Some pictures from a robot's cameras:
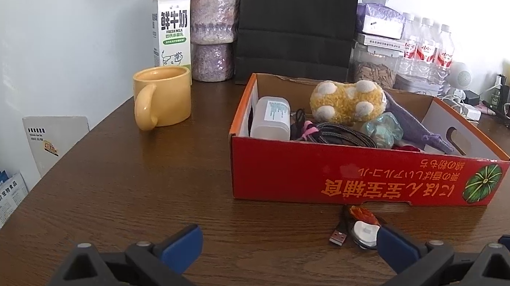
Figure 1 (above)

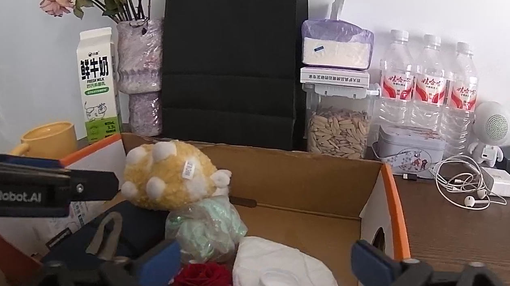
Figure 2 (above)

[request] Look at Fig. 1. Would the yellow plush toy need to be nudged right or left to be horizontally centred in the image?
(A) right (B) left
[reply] (B)
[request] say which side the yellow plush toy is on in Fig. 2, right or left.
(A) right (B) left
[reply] (B)
